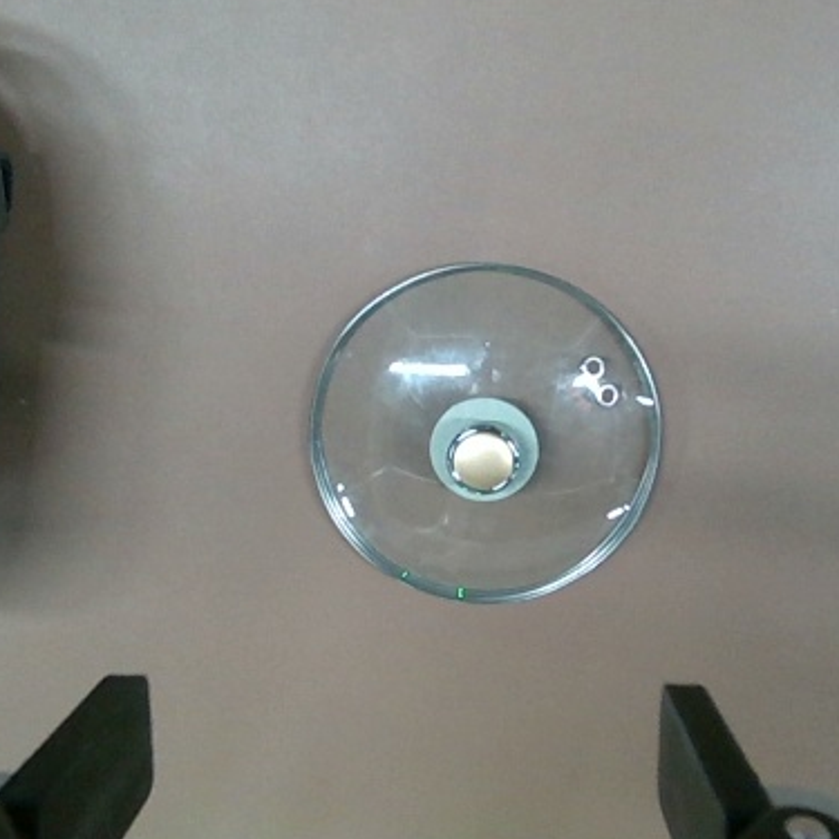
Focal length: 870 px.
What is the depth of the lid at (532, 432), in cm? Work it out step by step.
Actual size ≈ 23.9 cm
Opposite edges: (312, 432), (658, 432)
Apparent size = 658 - 312 = 346 px
Depth = focal length × actual size / apparent size = 870 × 23.9 / 346 = 60.1 cm
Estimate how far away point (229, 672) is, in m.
0.65
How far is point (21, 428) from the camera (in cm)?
61.2
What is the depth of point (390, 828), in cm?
67.0
